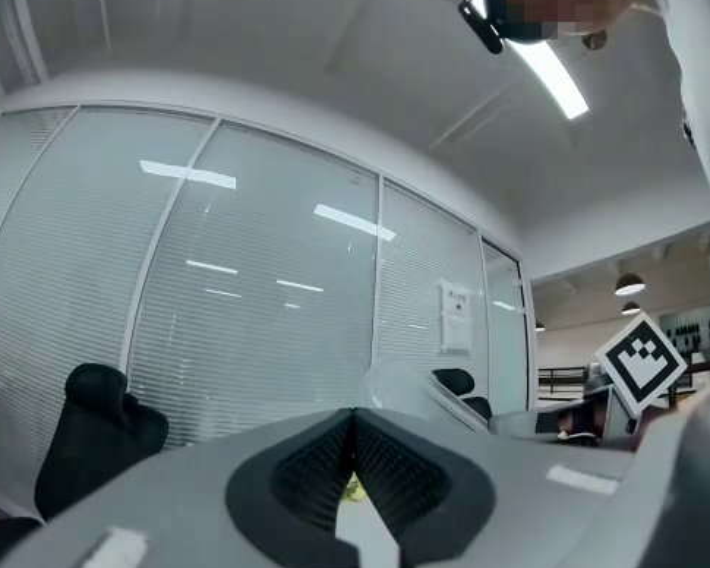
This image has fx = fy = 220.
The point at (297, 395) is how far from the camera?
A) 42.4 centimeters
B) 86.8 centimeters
B
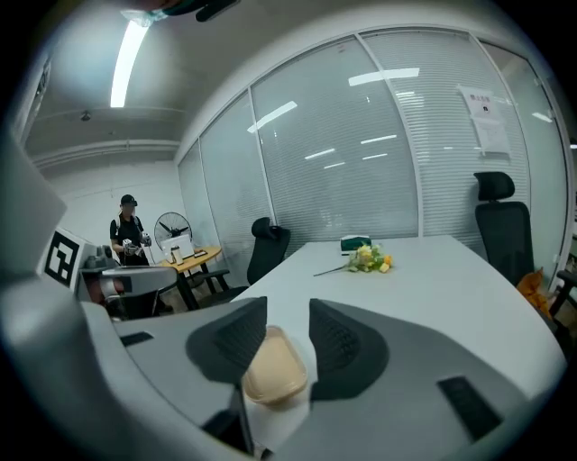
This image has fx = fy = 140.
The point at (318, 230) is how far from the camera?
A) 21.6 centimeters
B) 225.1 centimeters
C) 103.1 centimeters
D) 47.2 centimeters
C
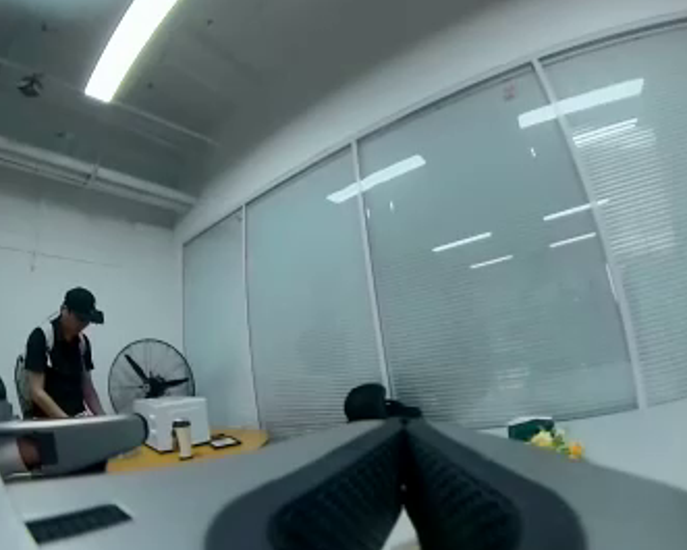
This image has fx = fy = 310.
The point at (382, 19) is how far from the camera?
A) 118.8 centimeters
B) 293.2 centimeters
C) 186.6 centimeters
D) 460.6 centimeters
C
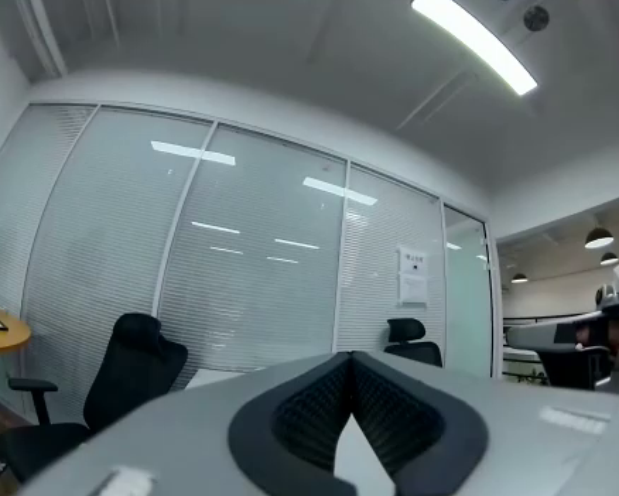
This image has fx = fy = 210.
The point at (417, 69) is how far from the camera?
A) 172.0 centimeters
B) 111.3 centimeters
A
